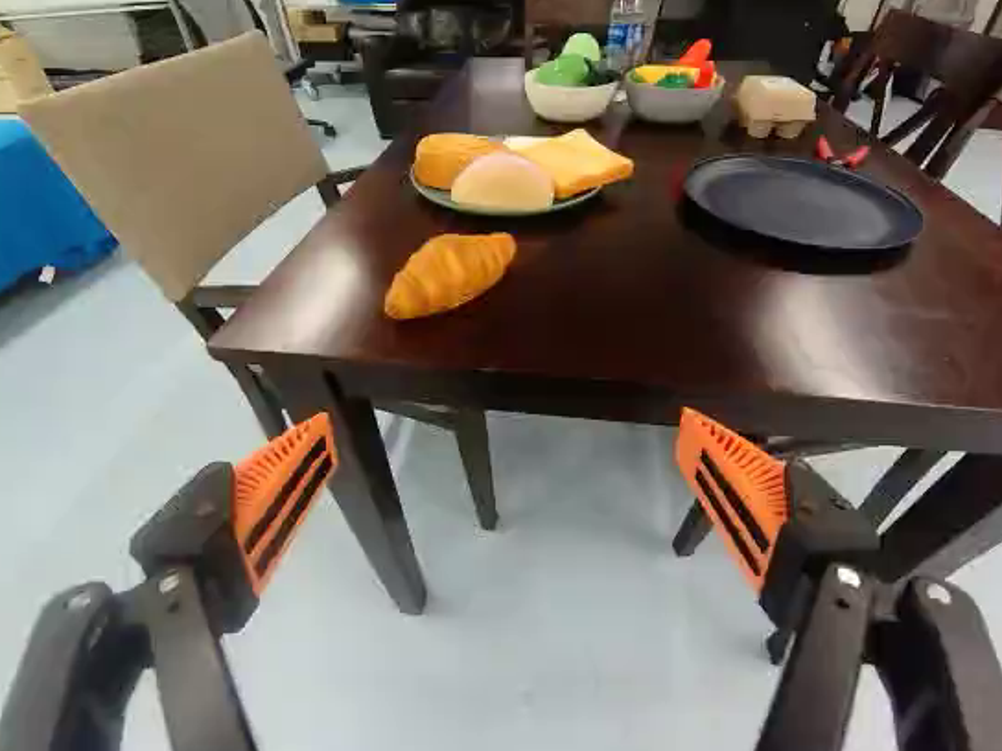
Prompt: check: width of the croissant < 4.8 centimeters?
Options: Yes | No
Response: No

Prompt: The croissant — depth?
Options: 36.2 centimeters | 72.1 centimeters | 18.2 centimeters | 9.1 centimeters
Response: 36.2 centimeters

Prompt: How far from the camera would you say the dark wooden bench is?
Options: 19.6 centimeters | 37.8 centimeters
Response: 37.8 centimeters

